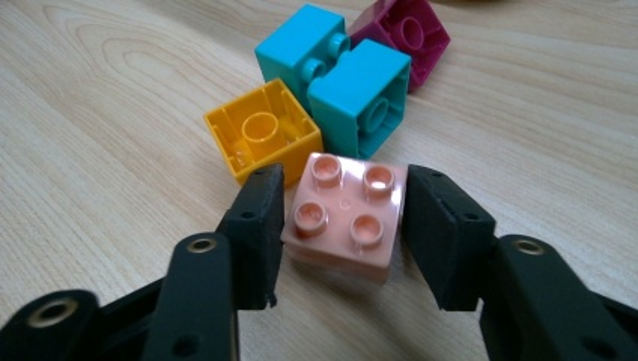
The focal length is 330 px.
pixel (170, 104) z-depth = 0.16 m
sensor-to-pixel (500, 97) distance = 0.13 m
farther one between pixel (394, 154) and pixel (355, 268) = Pixel (394, 154)
pixel (71, 196) z distance from camera = 0.14 m
measured depth of pixel (107, 298) = 0.11 m
pixel (569, 163) observed depth = 0.12 m
